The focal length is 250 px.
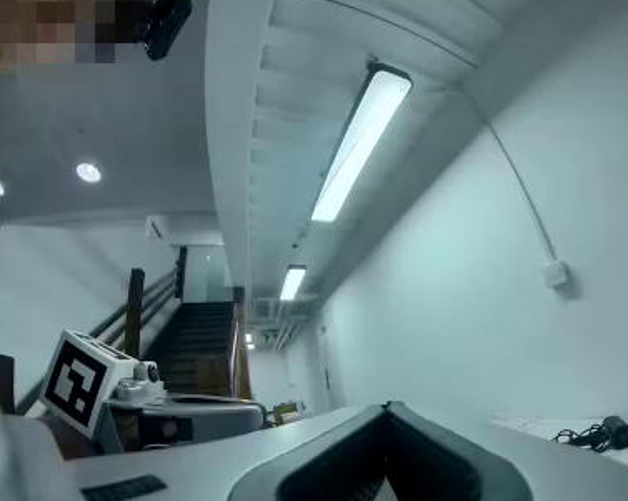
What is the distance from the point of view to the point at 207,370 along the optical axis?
3.945 ft

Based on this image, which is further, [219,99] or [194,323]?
[194,323]

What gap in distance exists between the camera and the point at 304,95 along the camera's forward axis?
1.387 metres

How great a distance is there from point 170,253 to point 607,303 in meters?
5.747

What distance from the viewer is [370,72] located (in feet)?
3.117

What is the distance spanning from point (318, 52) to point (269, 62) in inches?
10.12

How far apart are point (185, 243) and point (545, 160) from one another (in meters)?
5.780

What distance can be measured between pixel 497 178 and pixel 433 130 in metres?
0.672

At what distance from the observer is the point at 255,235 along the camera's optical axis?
2.676m

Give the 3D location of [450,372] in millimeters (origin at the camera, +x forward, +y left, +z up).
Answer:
(1207, -770, -714)

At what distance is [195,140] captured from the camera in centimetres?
299.7

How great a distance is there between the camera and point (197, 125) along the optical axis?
2795 mm

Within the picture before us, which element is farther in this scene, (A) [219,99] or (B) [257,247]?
(B) [257,247]

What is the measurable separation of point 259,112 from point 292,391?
5.423 m

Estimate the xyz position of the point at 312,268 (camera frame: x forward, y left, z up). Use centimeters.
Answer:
(353.5, 2.8, -25.2)

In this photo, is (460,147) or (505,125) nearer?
(505,125)

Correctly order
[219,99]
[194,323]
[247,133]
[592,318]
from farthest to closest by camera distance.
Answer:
[194,323]
[247,133]
[219,99]
[592,318]

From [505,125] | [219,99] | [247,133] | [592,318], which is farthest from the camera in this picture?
[247,133]

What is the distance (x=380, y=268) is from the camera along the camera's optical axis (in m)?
2.125

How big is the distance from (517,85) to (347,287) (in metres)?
2.450

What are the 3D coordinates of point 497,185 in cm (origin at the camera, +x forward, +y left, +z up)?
(98.1, -84.7, 34.0)

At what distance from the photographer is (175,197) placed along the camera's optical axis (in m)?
3.878

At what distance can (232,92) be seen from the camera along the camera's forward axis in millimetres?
1129
